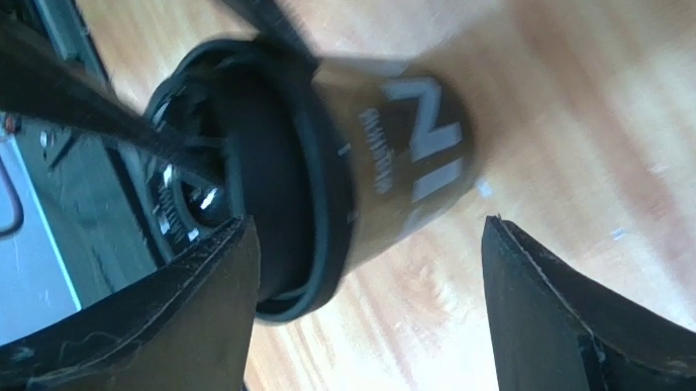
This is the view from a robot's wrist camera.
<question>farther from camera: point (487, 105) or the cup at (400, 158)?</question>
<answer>point (487, 105)</answer>
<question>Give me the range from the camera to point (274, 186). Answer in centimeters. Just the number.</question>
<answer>17</answer>
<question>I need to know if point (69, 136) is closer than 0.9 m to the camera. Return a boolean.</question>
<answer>True</answer>
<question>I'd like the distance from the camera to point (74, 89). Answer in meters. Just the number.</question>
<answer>0.14</answer>
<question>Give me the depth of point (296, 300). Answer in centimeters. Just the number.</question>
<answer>18</answer>
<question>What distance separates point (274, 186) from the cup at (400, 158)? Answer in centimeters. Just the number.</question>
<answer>5</answer>
